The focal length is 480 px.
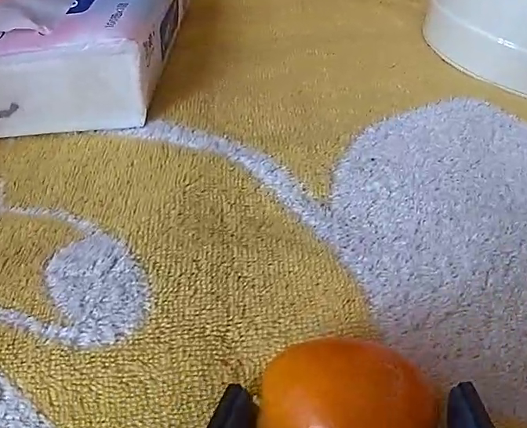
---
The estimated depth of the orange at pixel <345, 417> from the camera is 90 mm.
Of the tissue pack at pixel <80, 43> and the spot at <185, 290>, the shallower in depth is the spot at <185, 290>.
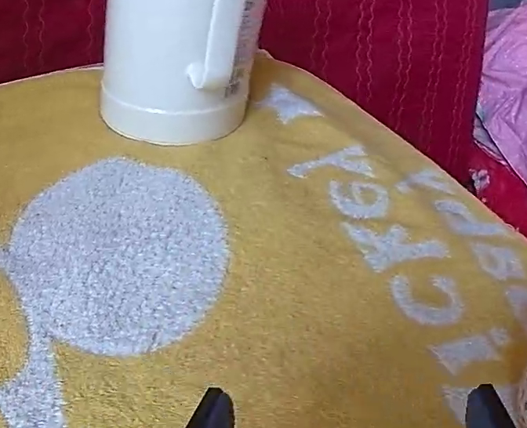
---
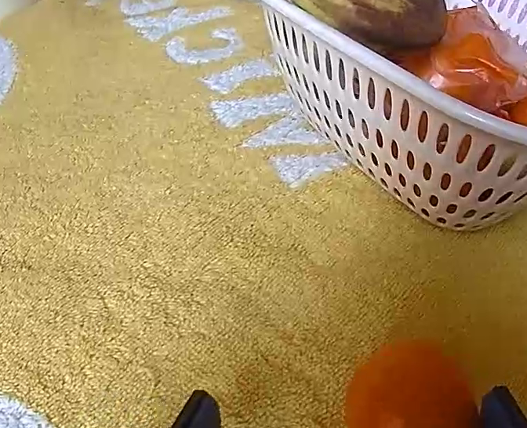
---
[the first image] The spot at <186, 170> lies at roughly 185 mm from the camera.
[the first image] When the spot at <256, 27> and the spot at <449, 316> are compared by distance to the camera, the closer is the spot at <449, 316>.
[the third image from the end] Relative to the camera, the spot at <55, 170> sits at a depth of 192 mm.
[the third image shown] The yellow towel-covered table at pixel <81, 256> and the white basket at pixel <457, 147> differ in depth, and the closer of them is the white basket.
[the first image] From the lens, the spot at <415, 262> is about 150 mm away.
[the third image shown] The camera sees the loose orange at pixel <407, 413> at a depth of 105 mm.
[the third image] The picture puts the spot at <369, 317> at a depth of 155 mm.
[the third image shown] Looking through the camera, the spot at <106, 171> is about 205 mm away.
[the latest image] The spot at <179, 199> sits 192 mm from the camera.
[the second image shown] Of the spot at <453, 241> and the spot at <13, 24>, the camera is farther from the spot at <13, 24>.
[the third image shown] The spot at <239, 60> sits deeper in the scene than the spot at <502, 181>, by 131 mm.
